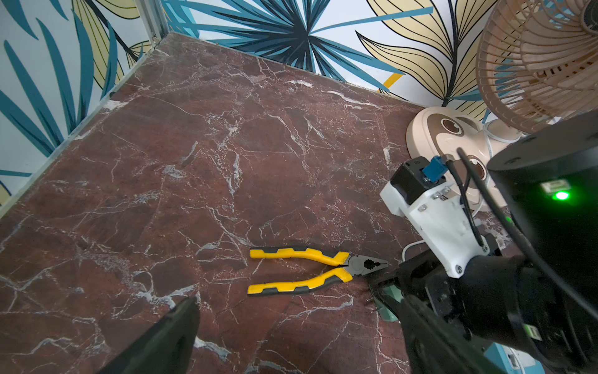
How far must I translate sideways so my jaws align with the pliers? 72 millimetres to the right
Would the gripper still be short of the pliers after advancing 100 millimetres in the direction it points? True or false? True
